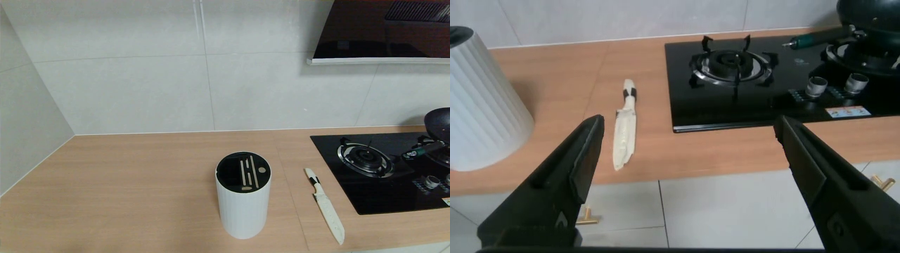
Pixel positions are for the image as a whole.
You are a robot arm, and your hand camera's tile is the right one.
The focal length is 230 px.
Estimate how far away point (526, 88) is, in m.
0.528
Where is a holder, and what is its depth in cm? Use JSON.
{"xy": [482, 105], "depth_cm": 36.2}
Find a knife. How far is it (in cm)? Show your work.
Pixel: (626, 126)
Endpoints: (616, 124), (636, 125)
Size in pixels = √((636 - 616)² + (125 - 124)²) = 20 px
Real size ≈ 3.6 cm
Depth = focal length × real size / size in pixels = 230 × 3.6 / 20 = 41.4 cm
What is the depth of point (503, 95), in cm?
39.6
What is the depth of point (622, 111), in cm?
43.7
